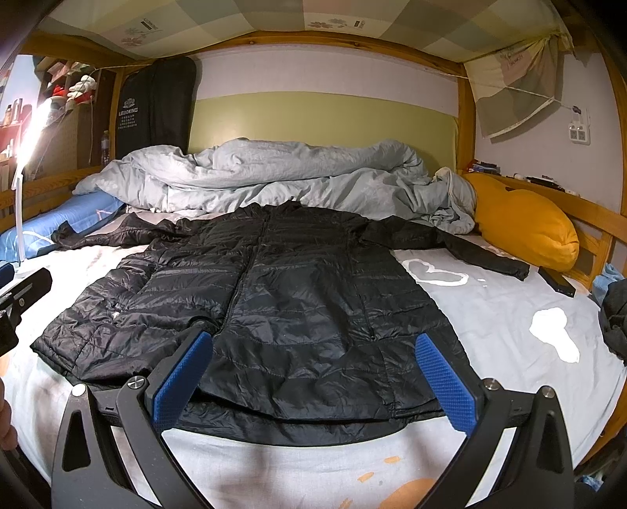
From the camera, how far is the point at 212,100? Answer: 37.9 inches
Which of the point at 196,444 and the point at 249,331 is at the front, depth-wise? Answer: The point at 196,444
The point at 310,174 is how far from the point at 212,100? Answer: 29.5 inches
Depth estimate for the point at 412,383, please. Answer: 7.1 inches
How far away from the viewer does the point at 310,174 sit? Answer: 31.2 inches
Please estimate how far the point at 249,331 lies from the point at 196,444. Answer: 5.3 inches
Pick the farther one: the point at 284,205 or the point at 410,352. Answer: The point at 284,205
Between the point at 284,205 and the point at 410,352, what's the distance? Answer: 23.3 inches
